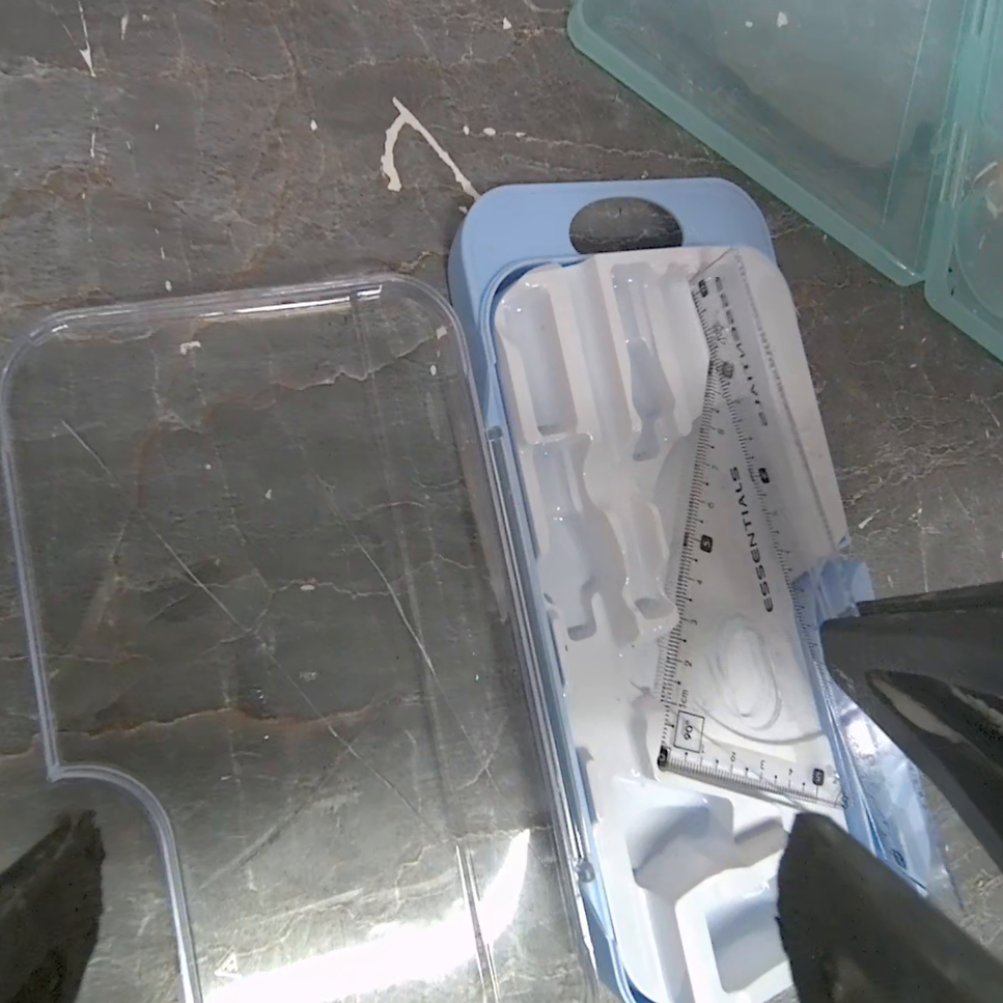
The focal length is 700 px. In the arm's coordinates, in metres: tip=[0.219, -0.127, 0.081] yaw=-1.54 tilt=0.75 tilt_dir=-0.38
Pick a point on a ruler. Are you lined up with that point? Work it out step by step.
Ruler: at (737, 715)
Spot straight below the gripper: (335, 773)
Gap right in the image ~ 0.101 m
Gap up in the image ~ 0.009 m
Image right, in the arm's axes = (cos(yaw), sin(yaw)) = (cos(-1.54), sin(-1.54)) = (0.031, -1.000)
Image up, in the arm's axes = (-sin(yaw), cos(yaw)) = (1.000, 0.031)
Move = gap right * image right + gap up * image up = 0.101 * (0.031, -1.000) + 0.009 * (1.000, 0.031) = (0.012, -0.101) m
New position = tip + move = (0.219, -0.127) + (0.012, -0.101) = (0.231, -0.228) m
Length of the move = sqrt(0.012**2 + (-0.101)**2) = 0.102 m
Lined up (within 0.02 m)? 0.102 >= 0.02, so no
